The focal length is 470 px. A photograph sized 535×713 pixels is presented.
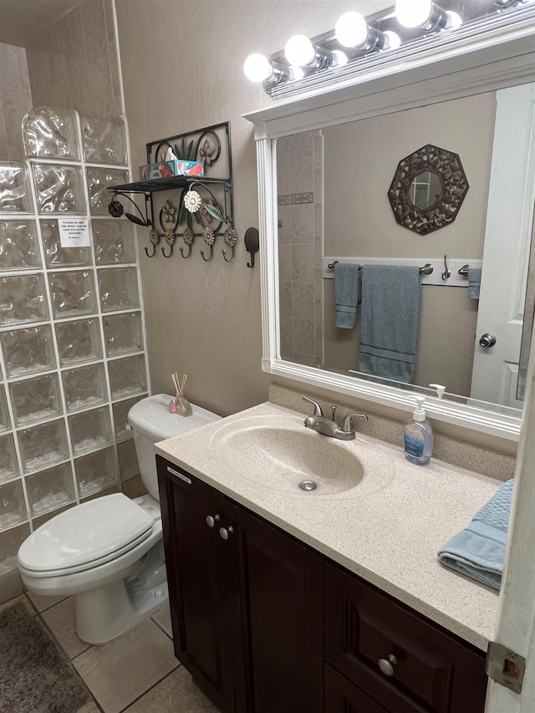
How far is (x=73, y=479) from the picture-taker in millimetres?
2037

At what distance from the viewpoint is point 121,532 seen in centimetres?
163

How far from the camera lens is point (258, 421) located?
1.46 m

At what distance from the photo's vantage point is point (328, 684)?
0.97 meters

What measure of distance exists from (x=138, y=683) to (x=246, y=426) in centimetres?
97

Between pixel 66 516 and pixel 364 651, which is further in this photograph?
pixel 66 516

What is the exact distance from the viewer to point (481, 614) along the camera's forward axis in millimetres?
715

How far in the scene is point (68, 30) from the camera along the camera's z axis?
84.2 inches

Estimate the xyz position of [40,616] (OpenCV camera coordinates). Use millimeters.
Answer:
(-901, 1032, 1847)

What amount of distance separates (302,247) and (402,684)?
113 centimetres

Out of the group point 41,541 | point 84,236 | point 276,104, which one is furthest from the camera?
point 84,236

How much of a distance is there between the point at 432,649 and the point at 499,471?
19.2 inches

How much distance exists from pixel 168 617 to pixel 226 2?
2.19 metres

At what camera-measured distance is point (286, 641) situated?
1053 millimetres

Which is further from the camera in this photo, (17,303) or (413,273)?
(17,303)

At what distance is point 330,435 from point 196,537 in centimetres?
47

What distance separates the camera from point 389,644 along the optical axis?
829 millimetres

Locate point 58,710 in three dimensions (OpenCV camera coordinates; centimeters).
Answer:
(-66, 112, 147)

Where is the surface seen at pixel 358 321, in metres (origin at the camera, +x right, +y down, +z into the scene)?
(0.27, -0.10, 1.38)

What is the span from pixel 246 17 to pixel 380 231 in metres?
0.79

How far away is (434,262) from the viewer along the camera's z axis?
1.18m

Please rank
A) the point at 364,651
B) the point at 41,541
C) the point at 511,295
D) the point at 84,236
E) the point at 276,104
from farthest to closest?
the point at 84,236 → the point at 41,541 → the point at 276,104 → the point at 511,295 → the point at 364,651

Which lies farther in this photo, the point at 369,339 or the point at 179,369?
the point at 179,369
